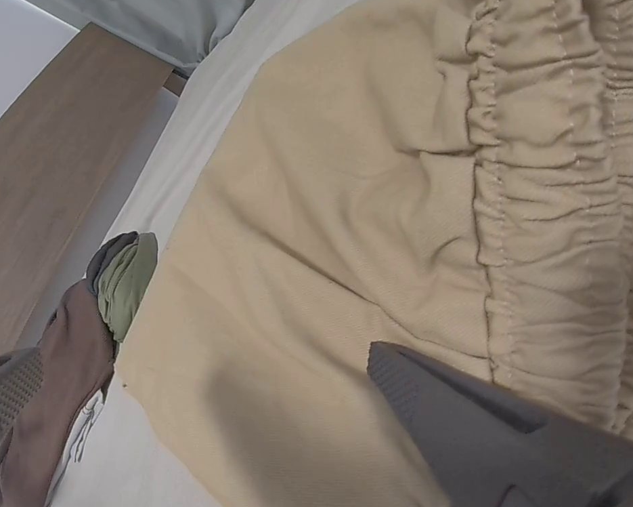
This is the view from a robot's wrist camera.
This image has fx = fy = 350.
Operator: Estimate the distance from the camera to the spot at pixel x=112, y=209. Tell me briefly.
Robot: Looks like 917 millimeters.
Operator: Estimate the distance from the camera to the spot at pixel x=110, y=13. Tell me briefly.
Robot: Looks like 915 millimeters.
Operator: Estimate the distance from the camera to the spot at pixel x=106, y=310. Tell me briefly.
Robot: Looks like 381 millimeters.
